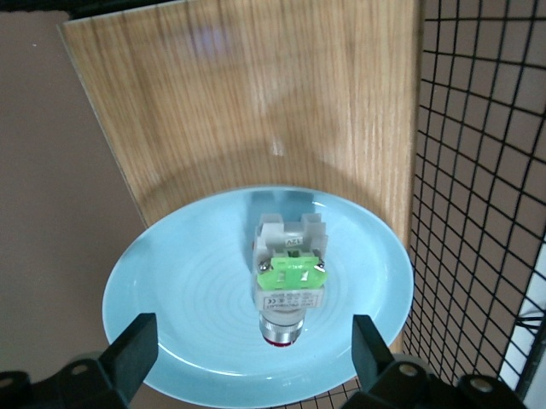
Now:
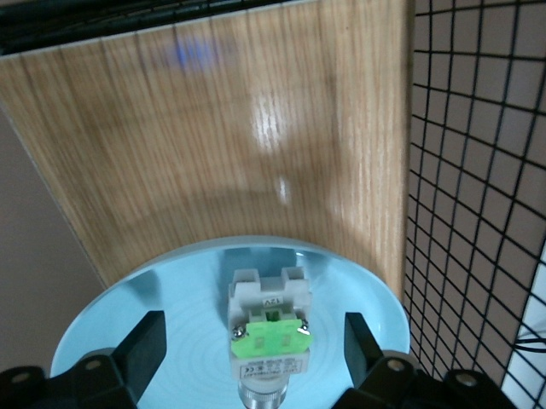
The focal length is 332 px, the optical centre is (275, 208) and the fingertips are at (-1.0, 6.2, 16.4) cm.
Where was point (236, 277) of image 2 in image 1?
[262, 219]
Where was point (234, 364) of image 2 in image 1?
[259, 295]
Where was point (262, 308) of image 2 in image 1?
[284, 247]
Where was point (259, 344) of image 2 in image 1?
[281, 278]
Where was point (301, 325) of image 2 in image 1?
[318, 263]
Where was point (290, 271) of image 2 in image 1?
[309, 217]
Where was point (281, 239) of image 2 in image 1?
[302, 188]
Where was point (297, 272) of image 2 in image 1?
[315, 217]
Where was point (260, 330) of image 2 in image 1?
[283, 264]
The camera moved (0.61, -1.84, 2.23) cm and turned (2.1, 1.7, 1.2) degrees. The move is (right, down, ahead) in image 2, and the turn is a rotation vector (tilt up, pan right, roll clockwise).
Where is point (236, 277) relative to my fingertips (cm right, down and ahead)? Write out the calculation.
In image 1: (262, 219)
Lens distortion: small
Without the rotation = (262, 219) rotated by (-2.1, -1.7, -1.2) degrees = (252, 232)
Parallax in y = 232 - 277 = -45 px
Pixels from centre = 232 - 208 = 24 px
Depth = (focal length * move down - pixels from centre * move ahead) / parallax = (332 * (-1.84) - 24 * 2.23) / (-45) = (-610.88 - 53.52) / (-45) = -664.4 / (-45) = 14.8 cm
Right of the camera = (x - centre x) * depth / focal length = (236 - 275) * 14.8 / 332 = -1.7 cm
Down from the camera = (y - centre y) * depth / focal length = (277 - 208) * 14.8 / 332 = 3.1 cm
Offset = (right, down, depth) - fingertips = (-1.7, 3.1, 14.8) - (-1.0, 6.2, 16.4) = (-0.7, -3.1, -1.6) cm
Between the fingers? no
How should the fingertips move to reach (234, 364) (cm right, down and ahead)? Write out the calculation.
In image 1: (259, 295)
Lens distortion: small
Without the rotation = (259, 295) rotated by (-2.1, -1.7, -1.2) degrees = (251, 309)
Parallax in y = 309 - 364 = -55 px
Pixels from centre = 309 - 208 = 101 px
Depth = (focal length * move down - pixels from centre * move ahead) / parallax = (332 * (-1.84) - 101 * 2.23) / (-55) = (-610.88 - 225.23) / (-55) = -836.11 / (-55) = 15.2 cm
Right of the camera = (x - centre x) * depth / focal length = (234 - 275) * 15.2 / 332 = -1.9 cm
Down from the camera = (y - centre y) * depth / focal length = (364 - 208) * 15.2 / 332 = 7.1 cm
Offset = (right, down, depth) - fingertips = (-1.9, 7.1, 15.2) - (-1.0, 6.2, 16.4) = (-0.9, 0.9, -1.2) cm
Between the fingers? yes
